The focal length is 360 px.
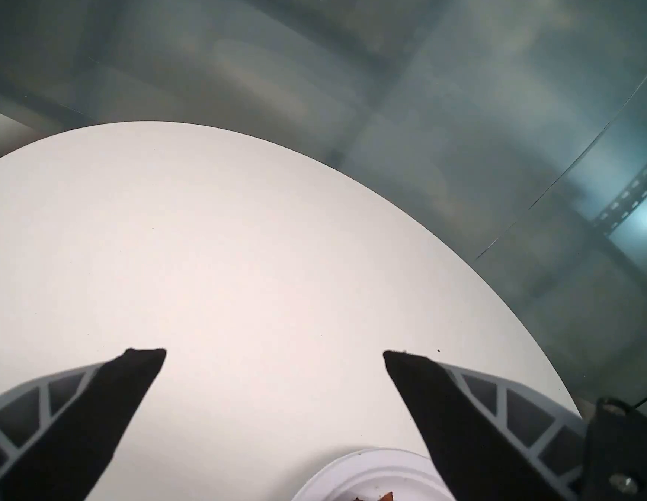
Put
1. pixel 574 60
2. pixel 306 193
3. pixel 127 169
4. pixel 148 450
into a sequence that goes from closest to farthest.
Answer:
pixel 148 450 → pixel 127 169 → pixel 306 193 → pixel 574 60

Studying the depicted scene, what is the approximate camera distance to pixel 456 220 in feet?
3.067

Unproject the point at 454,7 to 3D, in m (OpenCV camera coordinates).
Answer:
(0.255, -0.458, 0.655)

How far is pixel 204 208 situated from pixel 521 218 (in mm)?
810

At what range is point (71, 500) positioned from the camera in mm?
62

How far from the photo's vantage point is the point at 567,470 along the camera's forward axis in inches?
2.35

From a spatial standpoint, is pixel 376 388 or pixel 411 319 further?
pixel 411 319

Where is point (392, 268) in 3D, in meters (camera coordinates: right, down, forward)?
(0.106, 0.027, 0.553)

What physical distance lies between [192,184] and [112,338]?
0.248 meters

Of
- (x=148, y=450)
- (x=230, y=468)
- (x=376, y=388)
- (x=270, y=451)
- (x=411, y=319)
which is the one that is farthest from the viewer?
(x=411, y=319)

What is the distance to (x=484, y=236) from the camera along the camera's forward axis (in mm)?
954

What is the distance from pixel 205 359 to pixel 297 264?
18.6 cm

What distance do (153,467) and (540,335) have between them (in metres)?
1.293

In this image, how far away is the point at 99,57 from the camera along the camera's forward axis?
68.0cm

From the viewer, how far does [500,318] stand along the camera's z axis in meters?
0.641

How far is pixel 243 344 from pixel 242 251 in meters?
0.124

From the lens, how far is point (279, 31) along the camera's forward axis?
0.681m

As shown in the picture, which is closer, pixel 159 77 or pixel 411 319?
pixel 411 319

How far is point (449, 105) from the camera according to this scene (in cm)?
77.1

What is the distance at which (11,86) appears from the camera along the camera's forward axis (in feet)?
2.263

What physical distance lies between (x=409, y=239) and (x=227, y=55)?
1.694 feet

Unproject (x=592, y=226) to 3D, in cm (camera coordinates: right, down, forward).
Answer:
(70.1, -6.5, 92.0)

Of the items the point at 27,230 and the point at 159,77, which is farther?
the point at 159,77
